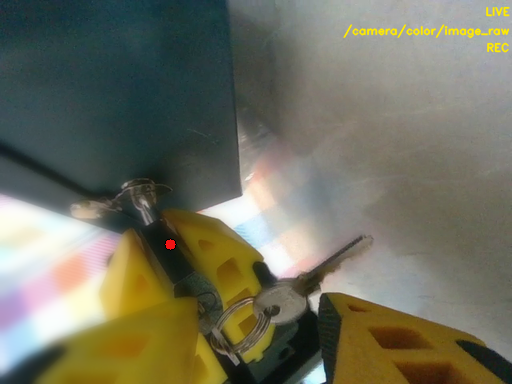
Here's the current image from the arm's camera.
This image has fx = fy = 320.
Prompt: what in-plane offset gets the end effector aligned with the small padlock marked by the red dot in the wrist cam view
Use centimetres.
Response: Left by 3 cm / up by 1 cm

